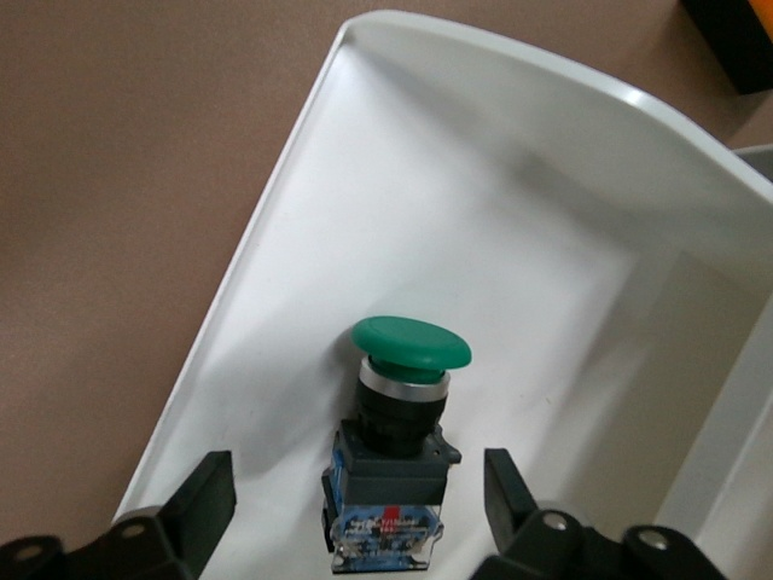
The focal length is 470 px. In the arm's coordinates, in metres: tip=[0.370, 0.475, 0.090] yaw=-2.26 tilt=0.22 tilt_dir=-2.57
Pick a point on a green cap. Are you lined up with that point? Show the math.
Green cap: at (412, 351)
Going straight down, the gripper lands at: (358, 462)
Error right in the image ~ 0.013 m
Error up in the image ~ 0.047 m
Image right, in the arm's axes = (cos(yaw), sin(yaw)) = (cos(-2.26), sin(-2.26)) = (-0.636, -0.772)
Image up, in the arm's axes = (-sin(yaw), cos(yaw)) = (0.772, -0.636)
Move = error right * image right + error up * image up = 0.013 * (-0.636, -0.772) + 0.047 * (0.772, -0.636) = (0.028, -0.040) m
Goal = tip + move = (0.370, 0.475) + (0.028, -0.040) = (0.398, 0.435) m
Length of the move = sqrt(0.028**2 + (-0.040)**2) = 0.049 m
Lined up (within 0.02 m)? 0.049 >= 0.02, so no
